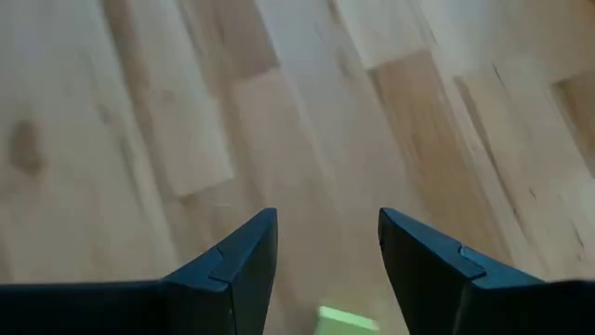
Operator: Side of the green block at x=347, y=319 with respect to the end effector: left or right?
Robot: right
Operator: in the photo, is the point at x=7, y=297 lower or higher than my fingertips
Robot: lower
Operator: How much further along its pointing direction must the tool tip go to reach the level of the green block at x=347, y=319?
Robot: about 16 mm
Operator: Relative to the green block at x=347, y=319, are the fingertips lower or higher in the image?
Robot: higher
